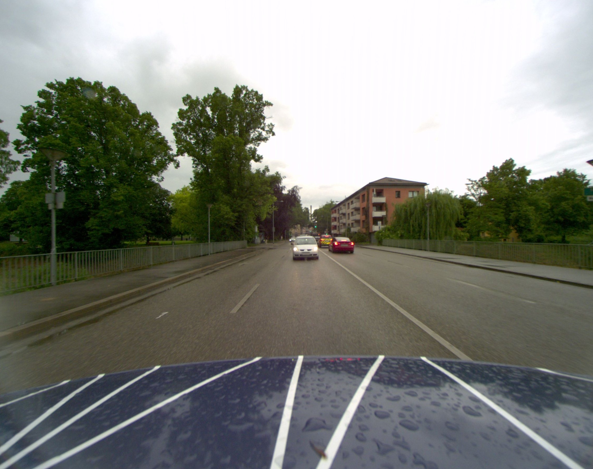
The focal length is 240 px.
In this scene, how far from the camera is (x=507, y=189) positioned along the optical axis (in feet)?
112

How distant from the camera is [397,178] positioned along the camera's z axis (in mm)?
50755

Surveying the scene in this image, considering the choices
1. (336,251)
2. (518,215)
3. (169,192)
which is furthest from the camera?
(169,192)

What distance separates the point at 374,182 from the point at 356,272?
133 ft

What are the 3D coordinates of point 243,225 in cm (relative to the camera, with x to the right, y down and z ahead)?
(-757, -130, 3429)

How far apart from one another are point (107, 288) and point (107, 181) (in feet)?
77.5

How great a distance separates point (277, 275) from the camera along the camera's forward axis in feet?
32.5

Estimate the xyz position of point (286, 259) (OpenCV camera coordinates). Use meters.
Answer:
(-0.71, 1.75, 16.54)

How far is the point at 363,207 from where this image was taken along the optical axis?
51580 millimetres

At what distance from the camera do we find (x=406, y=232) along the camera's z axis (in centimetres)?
3304

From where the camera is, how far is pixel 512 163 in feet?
120

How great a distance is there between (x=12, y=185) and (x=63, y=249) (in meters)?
42.0

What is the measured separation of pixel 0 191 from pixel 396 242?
236 ft

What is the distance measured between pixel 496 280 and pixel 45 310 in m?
13.3

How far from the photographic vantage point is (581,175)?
36575 mm

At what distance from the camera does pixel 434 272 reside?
34.0ft

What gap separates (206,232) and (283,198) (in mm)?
27348

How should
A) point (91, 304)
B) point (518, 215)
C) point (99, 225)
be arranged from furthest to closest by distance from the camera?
point (518, 215), point (99, 225), point (91, 304)

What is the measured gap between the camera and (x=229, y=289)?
772cm

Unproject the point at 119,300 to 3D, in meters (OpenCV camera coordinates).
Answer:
(-4.59, 1.72, 6.29)

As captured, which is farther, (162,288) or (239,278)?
(239,278)

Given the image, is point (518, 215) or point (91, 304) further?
point (518, 215)

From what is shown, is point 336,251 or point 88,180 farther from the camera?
point 88,180
